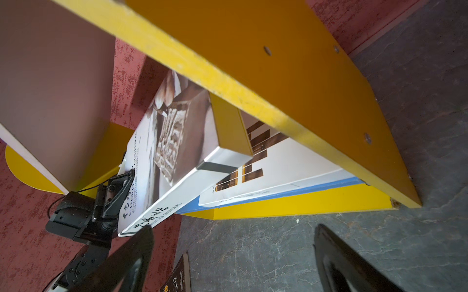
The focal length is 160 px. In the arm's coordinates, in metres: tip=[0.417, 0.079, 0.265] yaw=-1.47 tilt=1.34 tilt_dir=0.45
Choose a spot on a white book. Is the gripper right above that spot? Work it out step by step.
White book: pixel (189, 145)
Spot straight below the gripper: (396, 267)
Gap right in the image ≈ -0.029 m
Gap up in the image ≈ 0.069 m
Image right, in the arm's axes = (cos(yaw), sin(yaw)) = (cos(-1.47), sin(-1.47)) = (0.101, -0.995)
Image up, in the arm's axes = (-sin(yaw), cos(yaw)) = (0.995, 0.101)
Move = gap right × image right + gap up × image up = -0.029 × (0.101, -0.995) + 0.069 × (0.995, 0.101) = (0.066, 0.036) m
Target = tip + move = (0.417, 0.079) + (0.066, 0.036) = (0.483, 0.115) m
Distance to move = √(0.066² + 0.036²) = 0.075 m
Lined up (within 0.02 m)? 0.075 ≥ 0.02, so no
